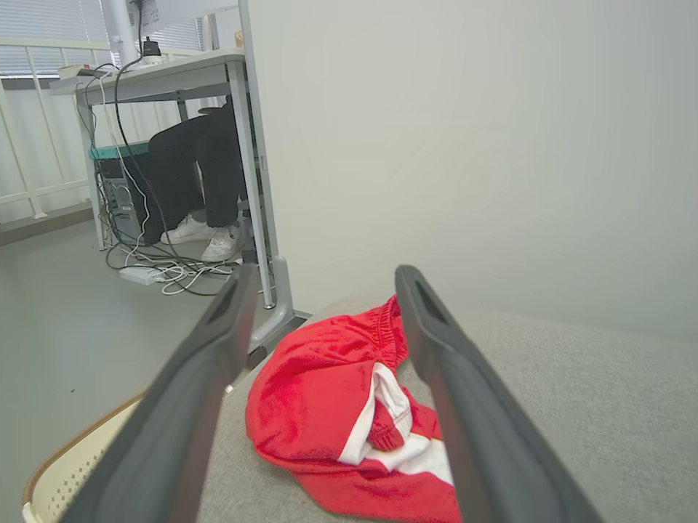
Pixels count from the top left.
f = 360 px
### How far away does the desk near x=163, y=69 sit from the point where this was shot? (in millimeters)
Roughly 1031 millimeters.

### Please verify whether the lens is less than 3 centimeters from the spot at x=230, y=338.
no

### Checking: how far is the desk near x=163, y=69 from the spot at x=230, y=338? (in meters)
Estimated: 1.245 meters.

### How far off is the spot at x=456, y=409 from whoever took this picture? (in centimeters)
Around 6.7 centimeters.

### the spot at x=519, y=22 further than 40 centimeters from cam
yes

